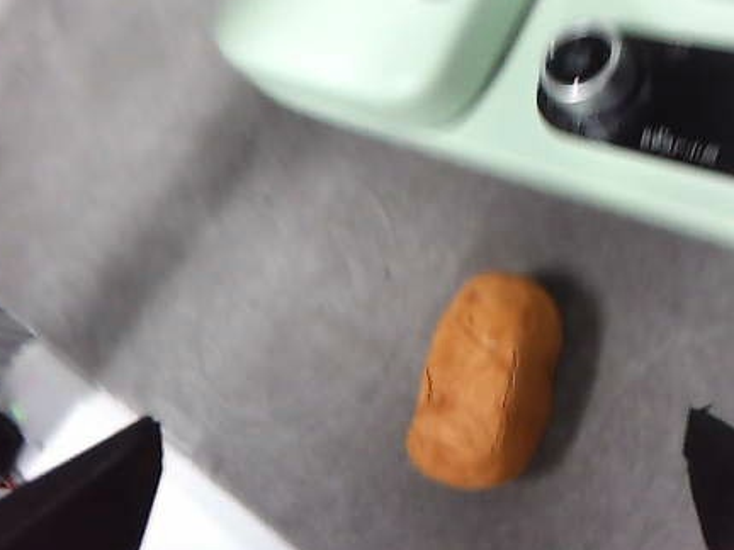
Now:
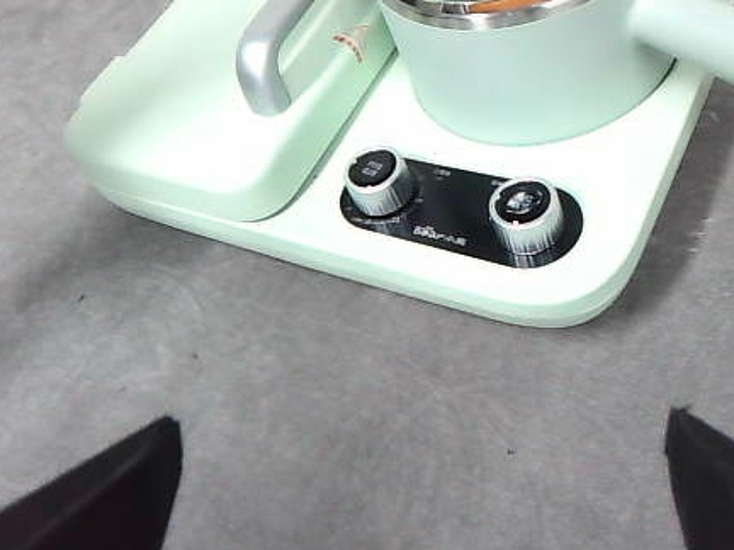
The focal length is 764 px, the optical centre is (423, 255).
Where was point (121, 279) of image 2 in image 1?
[303, 179]
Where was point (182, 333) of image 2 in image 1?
[372, 246]
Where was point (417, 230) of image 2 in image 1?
[646, 134]
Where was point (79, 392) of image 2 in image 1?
[278, 311]
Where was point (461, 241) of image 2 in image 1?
[711, 151]
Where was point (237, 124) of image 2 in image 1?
[402, 2]
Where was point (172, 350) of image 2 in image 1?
[364, 266]
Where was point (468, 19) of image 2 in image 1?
out of view
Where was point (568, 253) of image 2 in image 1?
out of view
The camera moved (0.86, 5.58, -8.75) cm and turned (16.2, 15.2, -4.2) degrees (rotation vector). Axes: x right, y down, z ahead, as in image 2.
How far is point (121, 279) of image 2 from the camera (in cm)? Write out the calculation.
In image 1: (303, 179)
Lens distortion: small
With the camera's turn undone = (303, 179) rotated by (-16.2, -15.2, 4.2) degrees = (75, 383)
Shift in y = 383 - 279 = 104 px
Pixels from centre = 383 - 255 = 128 px
Depth = (focal length * move down - pixels from centre * move ahead) / shift = (764 * 5.58 - 128 * (-8.75)) / 104 = (4263.12 - (-1120)) / 104 = 5383.12 / 104 = 51.8 cm
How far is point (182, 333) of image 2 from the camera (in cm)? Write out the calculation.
In image 1: (372, 246)
Lens distortion: small
With the camera's turn undone = (372, 246) rotated by (-16.2, -15.2, 4.2) degrees = (145, 462)
Shift in y = 462 - 333 = 129 px
Pixels from centre = 462 - 255 = 207 px
Depth = (focal length * move down - pixels from centre * move ahead) / shift = (764 * 5.58 - 207 * (-8.75)) / 129 = (4263.12 - (-1811.25)) / 129 = 6074.37 / 129 = 47.1 cm
